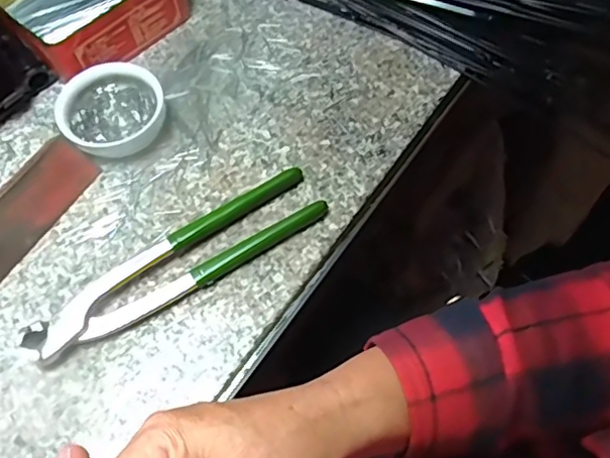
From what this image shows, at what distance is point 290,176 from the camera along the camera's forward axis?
1.338 ft

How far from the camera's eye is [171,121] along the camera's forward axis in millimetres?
441

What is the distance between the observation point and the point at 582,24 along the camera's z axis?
42.6 cm

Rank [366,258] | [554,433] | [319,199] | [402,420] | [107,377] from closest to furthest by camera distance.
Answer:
1. [402,420]
2. [554,433]
3. [107,377]
4. [319,199]
5. [366,258]

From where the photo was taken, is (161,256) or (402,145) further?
(402,145)

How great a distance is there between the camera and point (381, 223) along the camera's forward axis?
0.971 meters

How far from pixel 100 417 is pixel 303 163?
208 mm

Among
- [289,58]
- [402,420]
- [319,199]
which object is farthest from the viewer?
[289,58]

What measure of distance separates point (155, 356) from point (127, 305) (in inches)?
1.52

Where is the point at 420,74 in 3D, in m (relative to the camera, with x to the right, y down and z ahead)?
(0.090, -0.121, 0.455)

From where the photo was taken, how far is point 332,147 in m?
0.427

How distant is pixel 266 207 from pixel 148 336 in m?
0.114

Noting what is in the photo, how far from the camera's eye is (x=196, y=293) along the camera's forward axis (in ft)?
1.238

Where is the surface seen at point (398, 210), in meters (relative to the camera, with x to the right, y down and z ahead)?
(0.152, -0.030, 0.945)

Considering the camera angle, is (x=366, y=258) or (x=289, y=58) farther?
(x=366, y=258)

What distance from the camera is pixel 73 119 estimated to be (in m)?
0.431

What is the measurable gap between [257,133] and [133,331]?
164 mm

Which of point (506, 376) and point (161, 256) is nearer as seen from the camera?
point (506, 376)

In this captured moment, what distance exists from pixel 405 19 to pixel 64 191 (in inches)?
11.40

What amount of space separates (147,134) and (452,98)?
0.228 m

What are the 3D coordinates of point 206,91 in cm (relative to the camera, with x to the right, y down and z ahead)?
(-7.5, -10.5, 45.5)

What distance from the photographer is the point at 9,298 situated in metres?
0.382

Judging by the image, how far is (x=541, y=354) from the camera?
0.297 metres
